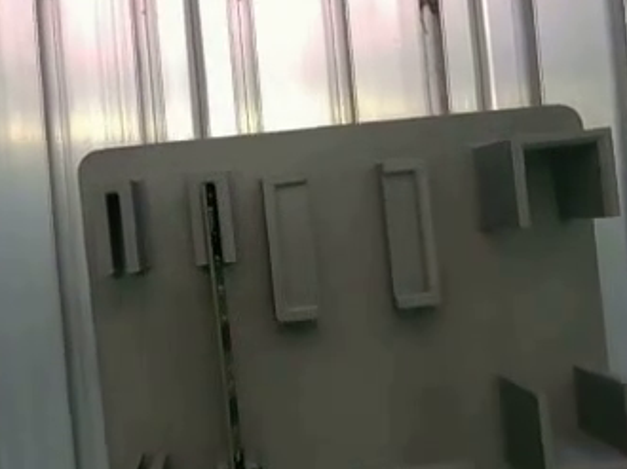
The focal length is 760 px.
Question: Less than 0.7 meters between the lens and the grey tray at (447, 371)?
Answer: Yes

Question: Could you work out the distance between the grey tray at (447, 371) and the spot at (344, 40) in meters?
Answer: Straight line: 0.14 meters.

Question: Quick one: depth of the spot at (447, 245) in meters?
Answer: The spot at (447, 245) sits about 0.31 meters away.

Question: I need the actual distance from the spot at (447, 245) to the spot at (284, 350), not the on-screen one. Measure in meters.
Answer: Roughly 0.08 meters.

Question: How far is the spot at (75, 80) located from the spot at (534, 462) in meters?
Answer: 0.23 meters or so.

Question: Looking at this photo, what's the depth of the spot at (388, 445) in meters?
Answer: I'd estimate 0.31 meters.

Question: Does the gap between the lens and the spot at (181, 226) exceed 0.1 meters?
Answer: Yes

